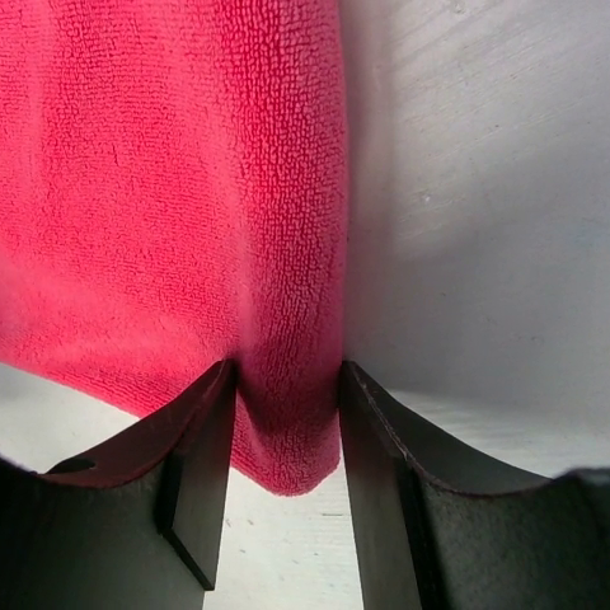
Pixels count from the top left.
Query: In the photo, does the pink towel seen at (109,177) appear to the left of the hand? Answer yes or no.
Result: yes
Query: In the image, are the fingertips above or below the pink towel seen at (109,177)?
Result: below
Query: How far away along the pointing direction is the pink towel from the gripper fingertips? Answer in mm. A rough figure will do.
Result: 38 mm
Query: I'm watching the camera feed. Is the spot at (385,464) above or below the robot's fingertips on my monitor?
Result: below
